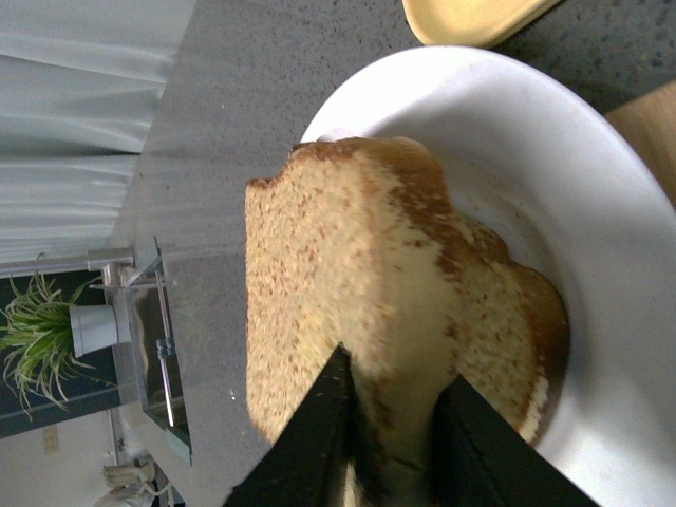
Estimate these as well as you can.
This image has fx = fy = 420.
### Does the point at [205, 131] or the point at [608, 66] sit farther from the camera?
Of the point at [205, 131] and the point at [608, 66], the one sitting further away is the point at [205, 131].

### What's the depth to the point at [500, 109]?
Measured from the camera, the point at [500, 109] is 11.3 centimetres away.

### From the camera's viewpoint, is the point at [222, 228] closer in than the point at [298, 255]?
Nope.

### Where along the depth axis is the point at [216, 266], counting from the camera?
The camera is separated from the point at [216, 266] by 47.1 centimetres.

